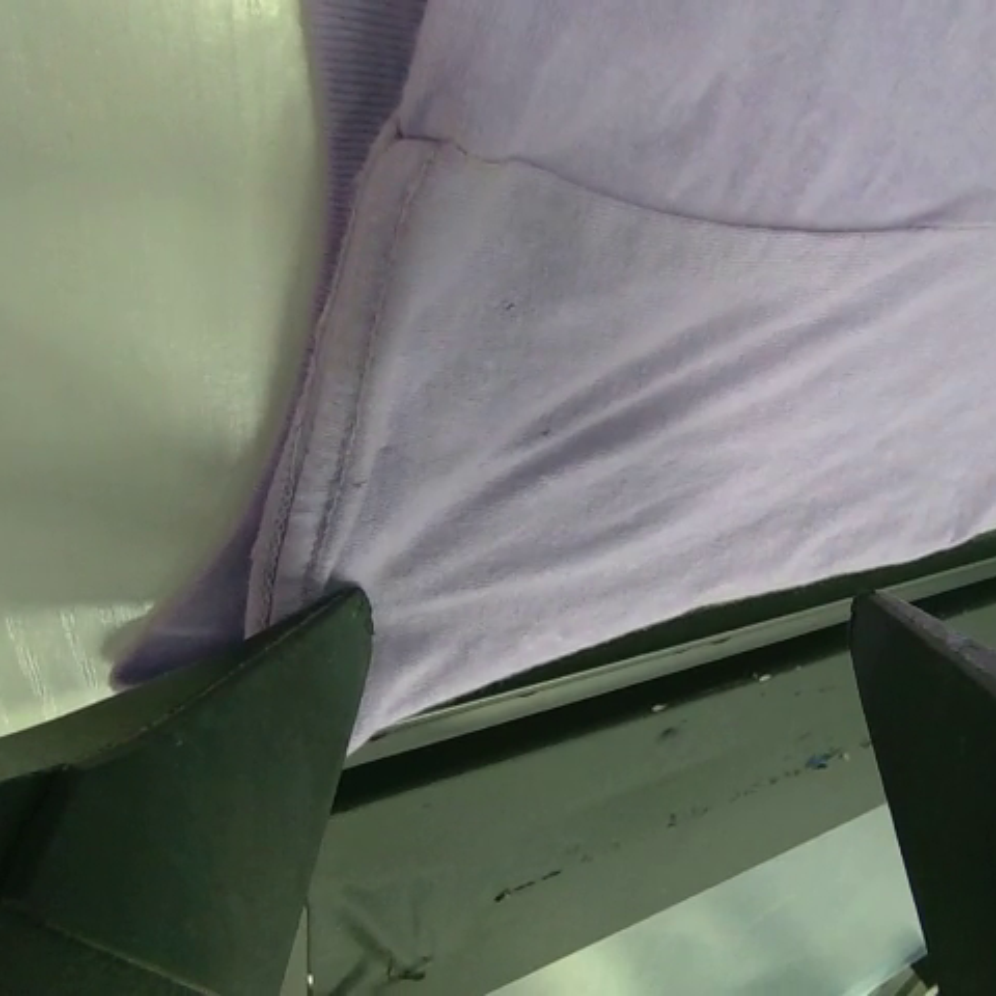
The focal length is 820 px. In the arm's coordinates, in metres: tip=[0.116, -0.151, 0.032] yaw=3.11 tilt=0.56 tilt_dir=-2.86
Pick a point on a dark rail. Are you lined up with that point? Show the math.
Dark rail: pixel (777, 770)
Going straight down, the gripper lands at: (552, 536)
Offset right in the picture ≈ 0.081 m
Offset up in the picture ≈ -0.153 m
Picture right, in the arm's axes = (cos(yaw), sin(yaw)) = (cos(3.11), sin(3.11)) = (-1.000, 0.032)
Picture up, in the arm's axes = (-sin(yaw), cos(yaw)) = (-0.032, -1.000)
Move = offset right · picture right + offset up · picture up = 0.081 · (-1.000, 0.032) + (-0.153) · (-0.032, -1.000) = (-0.076, 0.156) m
New position = tip + move = (0.116, -0.151) + (-0.076, 0.156) = (0.040, 0.005) m
Distance to move = √((-0.076)² + 0.156²) = 0.174 m
Lined up (within 0.02 m)? 0.174 ≥ 0.02, so no
